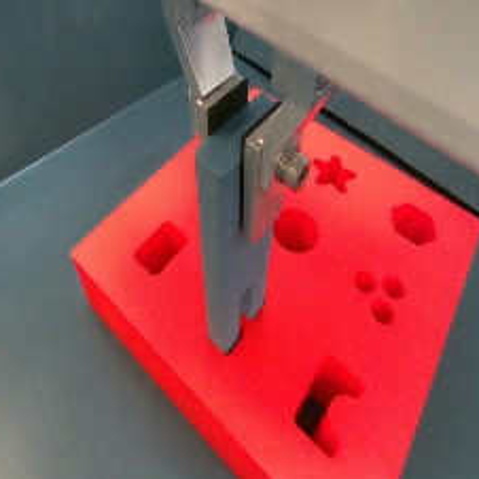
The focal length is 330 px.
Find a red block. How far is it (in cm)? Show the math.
Location: (318, 403)
Edge pixels: (192, 423), (442, 197)
Size in pixels = √((442 − 192)² + (423 − 197)²) = 337 px
Actual size ≈ 24.4 cm
Distance from the camera = focal length × actual size / size in pixels = 330 × 24.4 / 337 = 23.9 cm
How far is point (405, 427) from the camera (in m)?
0.18
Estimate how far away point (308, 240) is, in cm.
27.3
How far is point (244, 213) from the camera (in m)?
0.14
